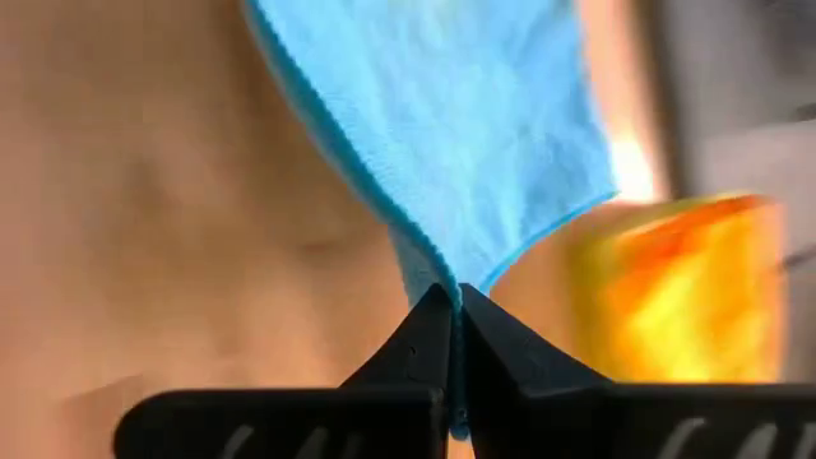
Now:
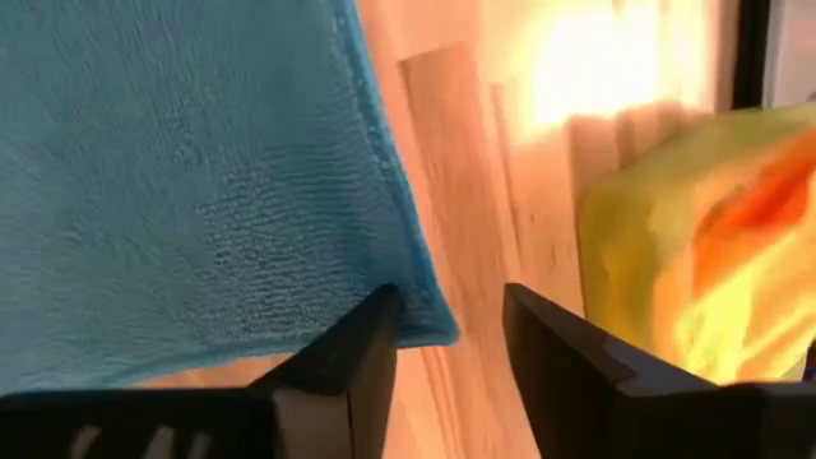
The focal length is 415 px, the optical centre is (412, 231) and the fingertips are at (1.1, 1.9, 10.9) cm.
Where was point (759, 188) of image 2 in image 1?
[663, 239]
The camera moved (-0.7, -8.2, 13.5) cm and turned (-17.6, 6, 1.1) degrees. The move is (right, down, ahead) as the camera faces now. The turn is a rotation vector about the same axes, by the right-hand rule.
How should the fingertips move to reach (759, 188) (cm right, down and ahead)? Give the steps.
Same point in image 1: (663, 239)
Lens distortion: small
Corrected for the turn = (663, 239) rotated by (17.6, -6, -1.1) degrees = (615, 107)
Parallax in x = 615 - 759 = -144 px
Pixels from centre = 615 - 412 = 203 px
Depth = (focal length · move right - pixels from centre · move ahead) / parallax = (415 · (-0.7) - 203 · 13.5) / (-144) = (-290.5 - 2740.5) / (-144) = -3031 / (-144) = 21.0 cm
Right of the camera ≈ 17.8 cm
Down from the camera ≈ -2.2 cm
From the fingertips = (right, down, depth) - fingertips = (17.8, -2.2, 21.0) - (1.1, 1.9, 10.9) = (16.7, -4.1, 10.1) cm
Between the fingers? no
